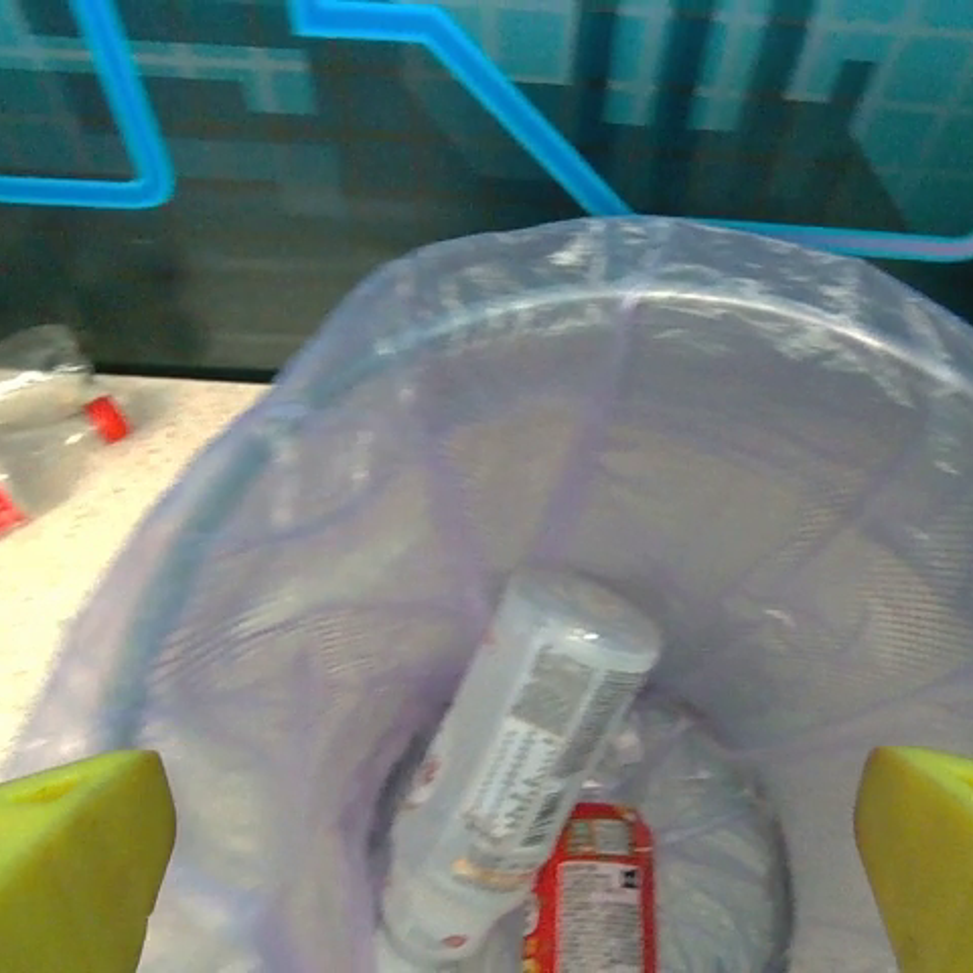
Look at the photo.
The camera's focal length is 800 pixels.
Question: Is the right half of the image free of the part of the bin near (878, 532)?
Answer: No.

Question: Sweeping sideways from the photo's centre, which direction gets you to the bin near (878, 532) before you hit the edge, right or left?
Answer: Right.

